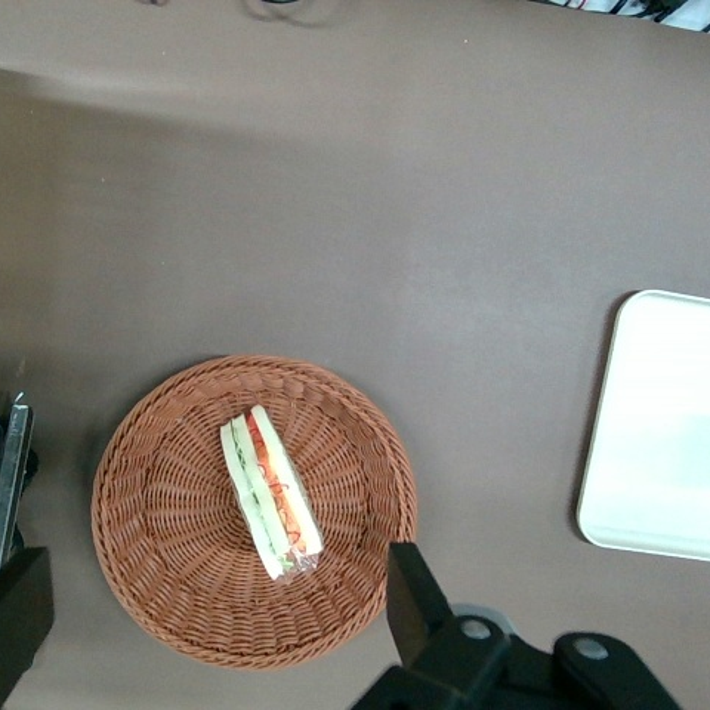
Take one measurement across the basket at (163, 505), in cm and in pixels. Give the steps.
True size ≈ 29.3 cm
Edge pixels: (186, 655), (317, 367)
Apparent size = √((317 - 186)² + (655 - 367)²) = 316 px
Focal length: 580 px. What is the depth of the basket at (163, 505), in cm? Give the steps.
Distance = focal length × true size / apparent size = 580 × 29.3 / 316 = 53.8 cm
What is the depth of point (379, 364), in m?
0.568
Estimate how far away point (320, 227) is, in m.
0.554
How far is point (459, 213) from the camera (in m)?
0.559
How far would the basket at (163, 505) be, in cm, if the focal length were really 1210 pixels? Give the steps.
Distance = focal length × true size / apparent size = 1210 × 29.3 / 316 = 112.2 cm
